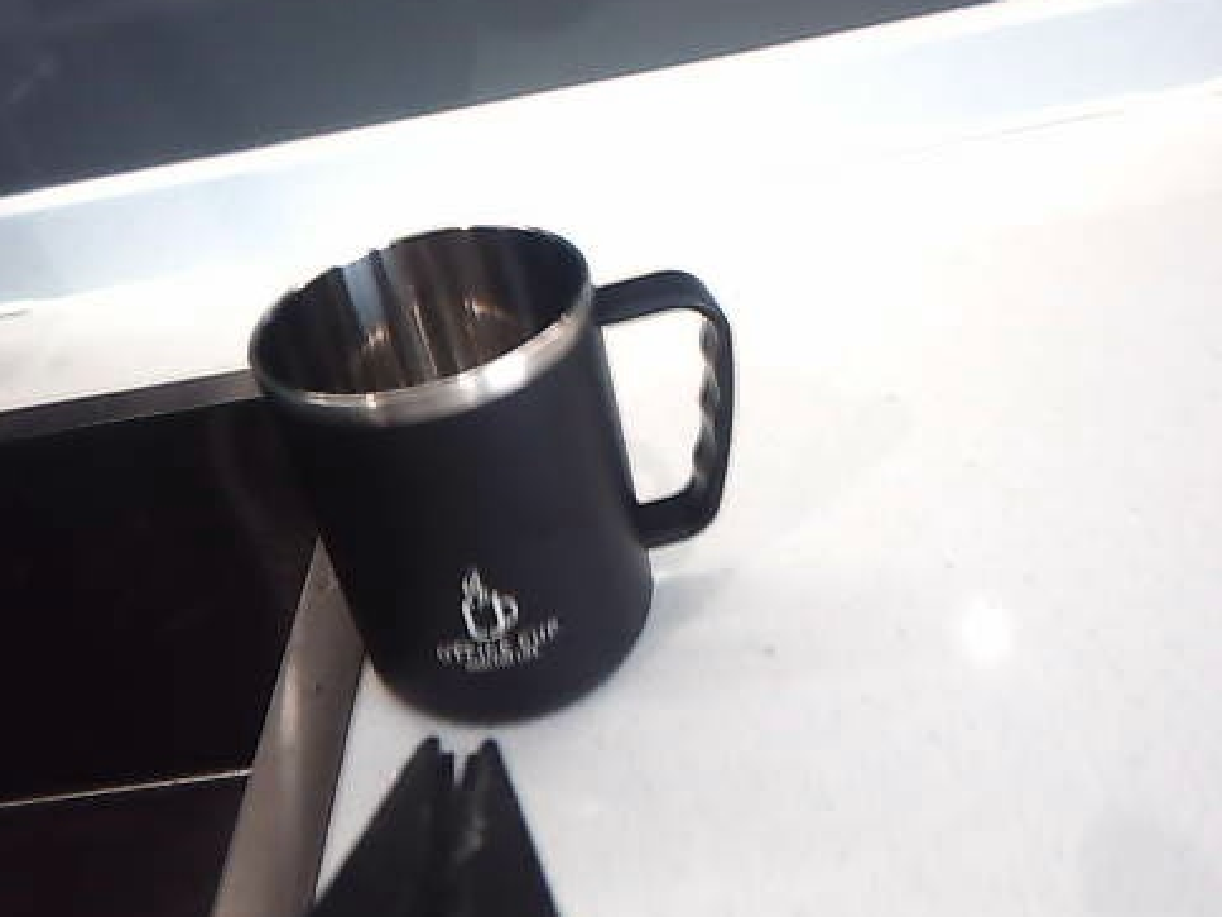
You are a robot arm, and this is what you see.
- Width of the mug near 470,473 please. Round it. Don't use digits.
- eleven centimetres
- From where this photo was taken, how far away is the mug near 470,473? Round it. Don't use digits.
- twenty-five centimetres
